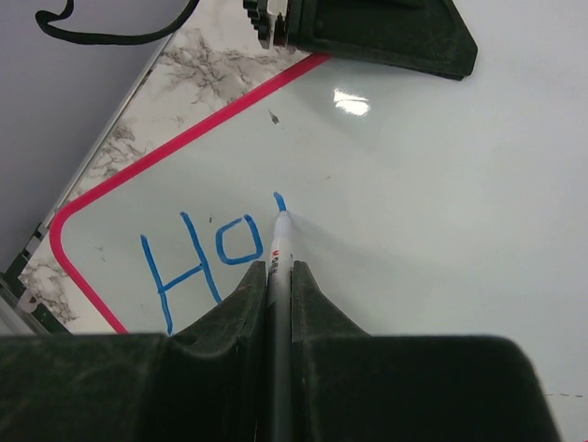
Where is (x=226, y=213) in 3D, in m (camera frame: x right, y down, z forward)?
(-0.035, -0.004, 0.191)

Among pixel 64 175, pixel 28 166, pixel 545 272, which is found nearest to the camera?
pixel 545 272

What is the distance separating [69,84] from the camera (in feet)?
1.500

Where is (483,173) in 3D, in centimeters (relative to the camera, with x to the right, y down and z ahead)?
(9.9, -2.4, 18.8)

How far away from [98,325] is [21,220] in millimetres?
204

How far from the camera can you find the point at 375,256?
19.8 centimetres

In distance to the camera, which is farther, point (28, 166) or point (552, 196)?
point (28, 166)

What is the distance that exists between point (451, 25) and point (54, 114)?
48.0cm

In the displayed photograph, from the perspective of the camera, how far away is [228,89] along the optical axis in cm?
43.5

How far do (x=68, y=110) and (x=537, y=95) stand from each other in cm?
51.0

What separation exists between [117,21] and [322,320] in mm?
527

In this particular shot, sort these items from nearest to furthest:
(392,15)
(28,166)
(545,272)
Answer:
(392,15) → (545,272) → (28,166)

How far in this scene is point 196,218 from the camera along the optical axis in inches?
7.56

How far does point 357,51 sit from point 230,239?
0.109 m

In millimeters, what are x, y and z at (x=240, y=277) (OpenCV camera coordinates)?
(-29, 31, 202)

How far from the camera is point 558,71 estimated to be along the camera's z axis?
178mm

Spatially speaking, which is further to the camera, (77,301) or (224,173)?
(77,301)

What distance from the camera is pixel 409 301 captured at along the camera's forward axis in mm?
207

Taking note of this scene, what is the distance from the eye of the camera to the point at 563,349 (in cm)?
21.8

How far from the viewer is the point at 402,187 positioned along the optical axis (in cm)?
18.8

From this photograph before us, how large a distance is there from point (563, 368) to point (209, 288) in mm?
222

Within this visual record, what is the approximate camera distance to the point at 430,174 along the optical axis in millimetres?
187

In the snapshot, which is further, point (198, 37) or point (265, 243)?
point (198, 37)
